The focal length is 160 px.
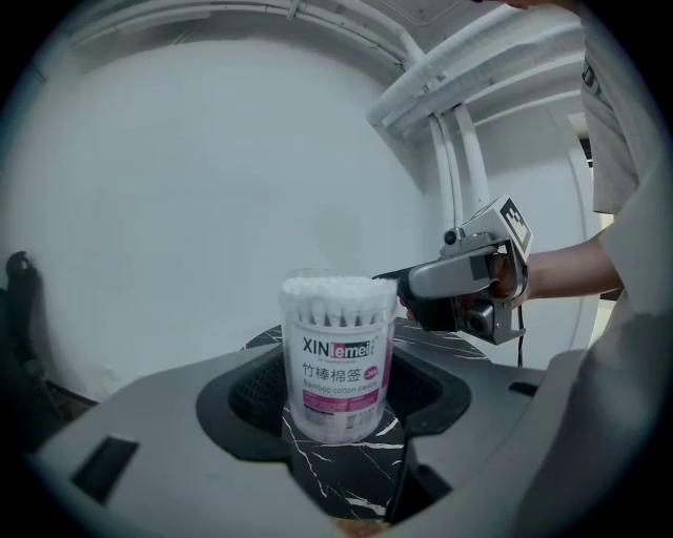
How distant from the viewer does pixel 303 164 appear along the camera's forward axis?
30.51 inches

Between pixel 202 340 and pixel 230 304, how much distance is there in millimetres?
259

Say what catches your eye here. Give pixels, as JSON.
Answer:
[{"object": "clear pink-labelled swab tub", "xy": [338, 351]}]

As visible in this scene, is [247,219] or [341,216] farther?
[341,216]

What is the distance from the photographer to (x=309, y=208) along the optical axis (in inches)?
31.73

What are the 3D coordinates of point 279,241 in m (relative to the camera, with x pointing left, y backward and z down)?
(0.284, -0.750, -0.134)

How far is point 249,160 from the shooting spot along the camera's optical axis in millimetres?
653

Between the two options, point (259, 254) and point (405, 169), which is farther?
point (405, 169)

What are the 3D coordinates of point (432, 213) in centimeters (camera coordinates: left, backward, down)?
(-81.3, -119.4, -46.4)

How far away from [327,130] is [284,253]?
827 mm

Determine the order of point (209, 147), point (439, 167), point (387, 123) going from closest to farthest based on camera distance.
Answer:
point (209, 147) < point (439, 167) < point (387, 123)

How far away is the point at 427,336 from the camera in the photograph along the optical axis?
1.915 feet

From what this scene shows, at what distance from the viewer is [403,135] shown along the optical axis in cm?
113.7

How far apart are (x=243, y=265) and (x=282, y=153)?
619 mm

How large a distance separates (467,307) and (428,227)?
1.312 m

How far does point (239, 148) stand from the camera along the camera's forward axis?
2.043ft

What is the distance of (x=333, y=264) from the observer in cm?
88.5

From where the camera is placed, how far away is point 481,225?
0.146 meters
